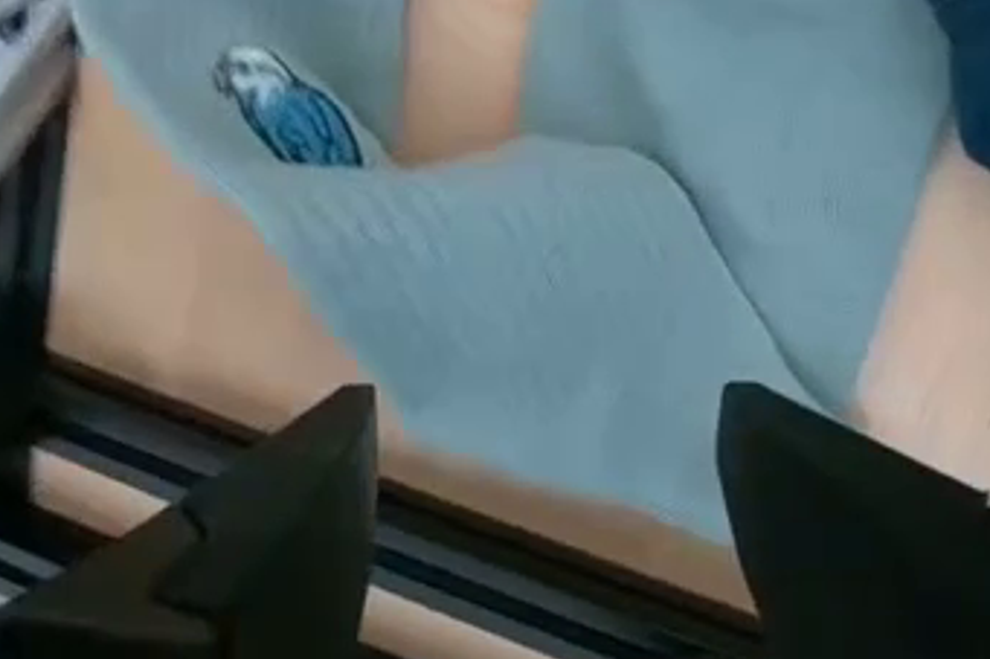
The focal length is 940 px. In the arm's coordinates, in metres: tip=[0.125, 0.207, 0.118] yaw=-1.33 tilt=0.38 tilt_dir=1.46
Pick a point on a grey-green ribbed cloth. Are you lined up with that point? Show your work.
Grey-green ribbed cloth: at (634, 259)
Spot straight below the gripper: (686, 218)
Error right in the picture ≈ -0.012 m
Error up in the picture ≈ -0.010 m
Picture right, in the arm's axes = (cos(yaw), sin(yaw)) = (cos(-1.33), sin(-1.33)) = (0.238, -0.971)
Picture up, in the arm's axes = (-sin(yaw), cos(yaw)) = (0.971, 0.238)
Move = error right × picture right + error up × picture up = -0.012 × (0.238, -0.971) + (-0.010) × (0.971, 0.238) = (-0.013, 0.009) m
Goal = tip + move = (0.125, 0.207) + (-0.013, 0.009) = (0.112, 0.216) m
Length of the move = √((-0.013)² + 0.009²) = 0.016 m
Lined up (within 0.02 m)? 0.016 < 0.02, so yes
